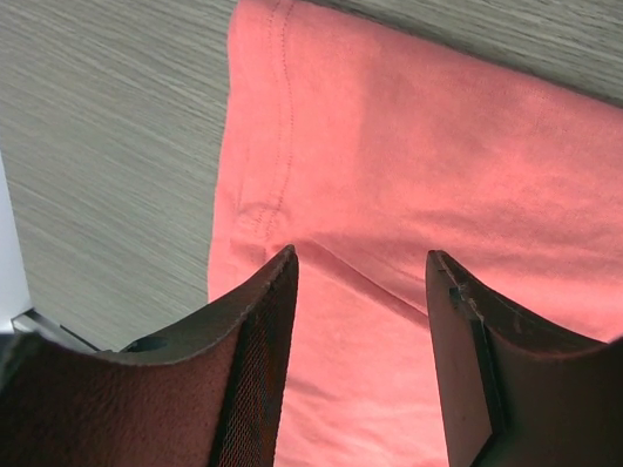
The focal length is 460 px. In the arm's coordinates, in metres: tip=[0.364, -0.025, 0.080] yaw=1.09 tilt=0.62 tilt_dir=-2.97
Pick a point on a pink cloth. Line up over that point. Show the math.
Pink cloth: at (380, 147)
Where the gripper would land: (424, 190)
Error right in the image ≈ -0.021 m
Error up in the image ≈ 0.017 m
Image right, in the arm's axes = (cos(yaw), sin(yaw)) = (cos(1.09), sin(1.09)) = (0.462, 0.887)
Image up, in the arm's axes = (-sin(yaw), cos(yaw)) = (-0.887, 0.462)
Move = error right × image right + error up × image up = -0.021 × (0.462, 0.887) + 0.017 × (-0.887, 0.462) = (-0.025, -0.011) m
New position = tip + move = (0.364, -0.025) + (-0.025, -0.011) = (0.339, -0.036) m
Length of the move = √((-0.025)² + (-0.011)²) = 0.027 m
Lined up already (within 0.02 m)? 0.027 ≥ 0.02, so no
